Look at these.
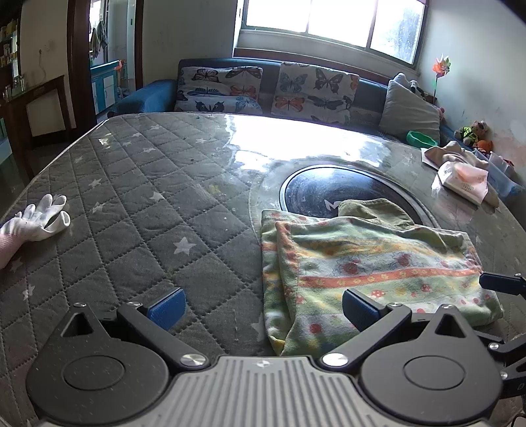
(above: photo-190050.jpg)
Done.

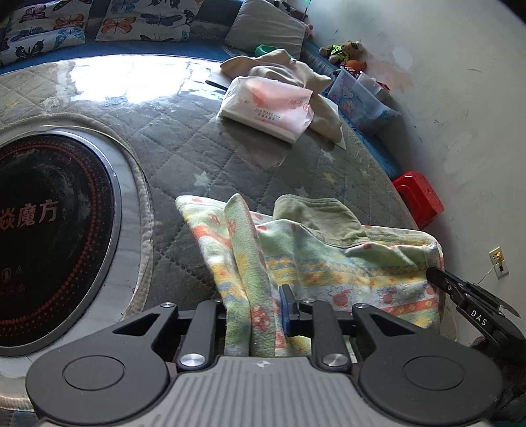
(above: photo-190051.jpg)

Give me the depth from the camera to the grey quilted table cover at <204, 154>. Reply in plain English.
About 264 millimetres.
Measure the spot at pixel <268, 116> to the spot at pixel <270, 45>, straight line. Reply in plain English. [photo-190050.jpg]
Approximately 1075 millimetres.
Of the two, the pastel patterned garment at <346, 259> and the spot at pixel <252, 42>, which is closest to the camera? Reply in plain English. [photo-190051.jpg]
The closer one is the pastel patterned garment at <346, 259>.
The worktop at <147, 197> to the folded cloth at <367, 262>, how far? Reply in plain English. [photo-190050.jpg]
Just about 281 millimetres.
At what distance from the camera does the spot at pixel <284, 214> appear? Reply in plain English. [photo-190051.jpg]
About 247 millimetres from the camera.
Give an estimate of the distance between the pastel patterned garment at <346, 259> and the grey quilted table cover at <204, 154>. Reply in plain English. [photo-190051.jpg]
192 millimetres
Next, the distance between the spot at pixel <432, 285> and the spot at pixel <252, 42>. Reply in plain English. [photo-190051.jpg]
Just about 1783 millimetres.
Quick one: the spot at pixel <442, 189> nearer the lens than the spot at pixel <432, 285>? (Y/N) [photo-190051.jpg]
N
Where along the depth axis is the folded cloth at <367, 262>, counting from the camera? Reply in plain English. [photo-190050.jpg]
229 millimetres, roughly.
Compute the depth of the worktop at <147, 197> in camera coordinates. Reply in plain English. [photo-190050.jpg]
Its depth is about 300 millimetres.
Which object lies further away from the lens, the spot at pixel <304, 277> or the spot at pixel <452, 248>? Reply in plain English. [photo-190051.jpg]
The spot at pixel <452, 248>.
